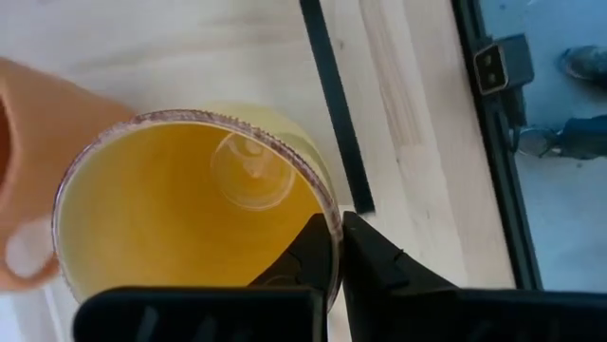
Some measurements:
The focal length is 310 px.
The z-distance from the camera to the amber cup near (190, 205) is 0.146m.
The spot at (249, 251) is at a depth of 0.146m.
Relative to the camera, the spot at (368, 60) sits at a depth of 0.352m.
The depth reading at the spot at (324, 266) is 0.067m.
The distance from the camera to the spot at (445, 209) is 0.350m.
